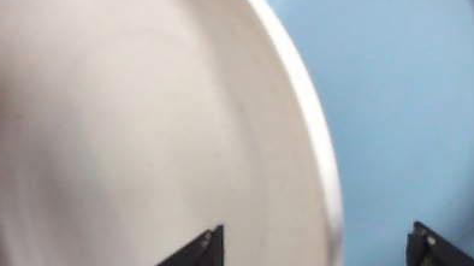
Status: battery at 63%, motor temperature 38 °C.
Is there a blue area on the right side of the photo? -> Yes, the right side is filled with a plain blue area.
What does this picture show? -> It shows a blurry close-up of a pale, dish-like object with a curved rim against a blue background, with dark gripper tips at the bottom edge.
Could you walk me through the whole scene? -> A large, pale, round-edged object that looks like a plate or bowl fills the left and middle of the view, with a bright curved rim. To its right is a plain blue surface, and two dark gripper tips poke in at the bottom. The whole view is rather blurry.
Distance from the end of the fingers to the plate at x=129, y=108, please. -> ~11.7 centimetres
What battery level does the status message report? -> The battery level is reported as 63%.
